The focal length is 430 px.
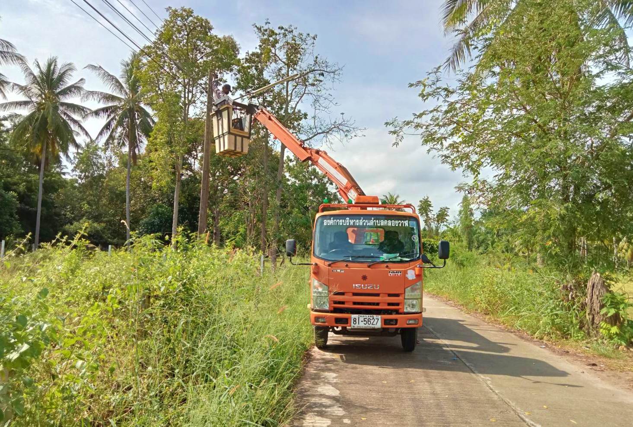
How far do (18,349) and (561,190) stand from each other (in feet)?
26.6

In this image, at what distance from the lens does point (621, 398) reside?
17.0ft

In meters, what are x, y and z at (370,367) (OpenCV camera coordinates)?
(0.78, 2.25, 6.28)

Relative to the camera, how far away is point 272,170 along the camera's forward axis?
2108 cm

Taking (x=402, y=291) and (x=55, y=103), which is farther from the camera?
(x=55, y=103)

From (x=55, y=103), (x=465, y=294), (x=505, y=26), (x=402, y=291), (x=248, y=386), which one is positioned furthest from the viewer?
(x=55, y=103)

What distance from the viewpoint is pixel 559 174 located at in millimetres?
7473

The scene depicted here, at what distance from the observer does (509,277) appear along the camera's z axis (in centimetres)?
1077

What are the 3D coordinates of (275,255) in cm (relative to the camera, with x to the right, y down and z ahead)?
(-151, 154, 1567)

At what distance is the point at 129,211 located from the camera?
36562 millimetres

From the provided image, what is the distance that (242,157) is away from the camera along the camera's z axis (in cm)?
2203

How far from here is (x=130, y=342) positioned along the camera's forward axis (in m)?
4.20

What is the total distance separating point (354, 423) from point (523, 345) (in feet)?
17.1

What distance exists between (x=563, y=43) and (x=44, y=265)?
29.5 ft

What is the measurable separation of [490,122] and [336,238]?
4022 mm

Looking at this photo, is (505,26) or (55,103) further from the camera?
(55,103)

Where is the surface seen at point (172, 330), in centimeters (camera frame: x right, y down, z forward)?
(-157, 127, 469)

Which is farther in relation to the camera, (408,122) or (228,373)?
(408,122)

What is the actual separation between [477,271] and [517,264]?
616cm

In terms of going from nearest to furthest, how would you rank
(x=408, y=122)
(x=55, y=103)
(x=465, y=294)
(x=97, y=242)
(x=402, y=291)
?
(x=402, y=291) → (x=408, y=122) → (x=465, y=294) → (x=55, y=103) → (x=97, y=242)

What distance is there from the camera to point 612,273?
7496 millimetres

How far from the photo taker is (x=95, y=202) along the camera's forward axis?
130 feet

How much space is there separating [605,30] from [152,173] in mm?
21573
